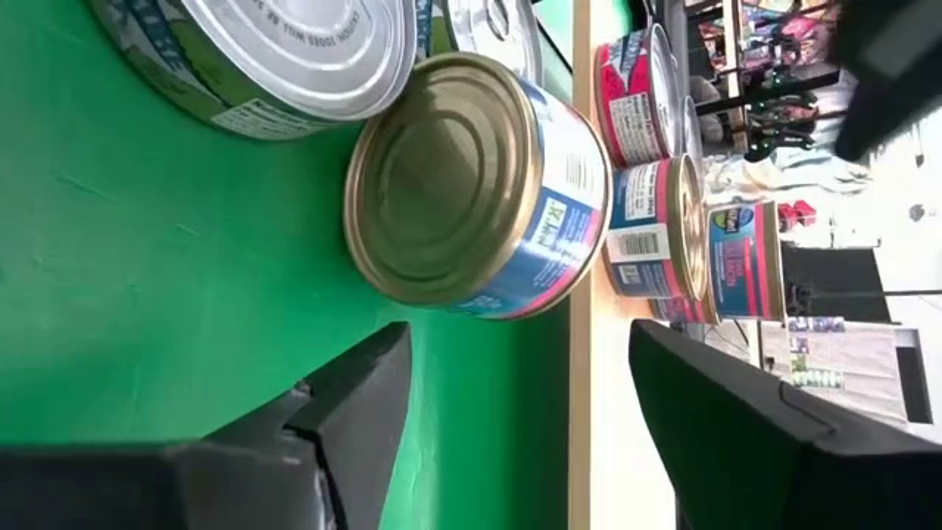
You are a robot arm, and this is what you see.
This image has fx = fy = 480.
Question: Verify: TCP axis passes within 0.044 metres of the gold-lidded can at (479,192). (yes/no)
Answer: yes

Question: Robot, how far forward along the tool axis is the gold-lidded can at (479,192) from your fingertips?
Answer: That'd be 0.04 metres.

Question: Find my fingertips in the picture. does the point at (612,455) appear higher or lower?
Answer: In the picture, the point at (612,455) appears lower than the fingertips.

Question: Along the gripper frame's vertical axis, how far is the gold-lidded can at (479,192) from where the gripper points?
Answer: The gripper should go 0.03 metres up.

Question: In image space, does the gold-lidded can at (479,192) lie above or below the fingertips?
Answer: In the shot, the gold-lidded can at (479,192) is above the fingertips.

